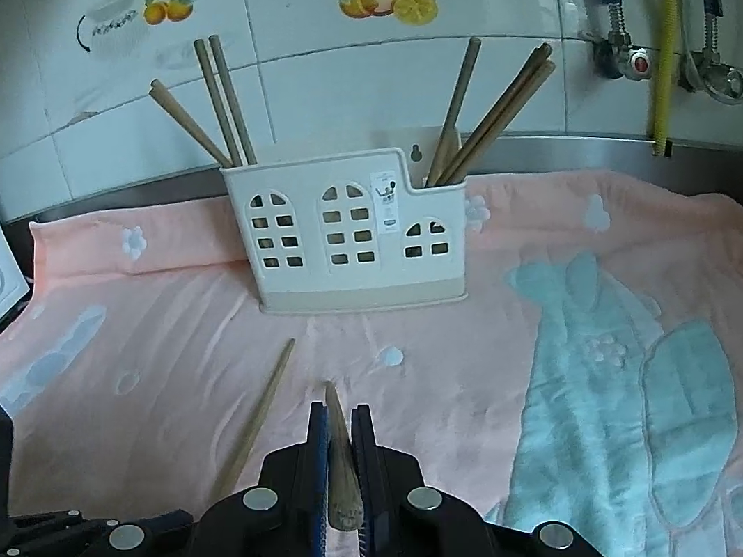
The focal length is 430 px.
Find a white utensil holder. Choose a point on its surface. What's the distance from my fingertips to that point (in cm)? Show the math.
Where the fingertips would meet: pixel (337, 427), depth ≈ 12.9 cm
White utensil holder: pixel (340, 233), depth ≈ 34.1 cm
Ahead = object depth − fingertip depth = 34.1 − 12.9 = 21.2 cm
Right of the fingertips ≈ 0.5 cm
Down from the fingertips ≈ -9.7 cm
Distance = √(ahead² + right² + down²) = √(21.2² + 0.5² + (-9.7)²) = 23.3 cm
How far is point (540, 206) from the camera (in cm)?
41.0
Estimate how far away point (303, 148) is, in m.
0.370
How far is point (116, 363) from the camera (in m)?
0.372
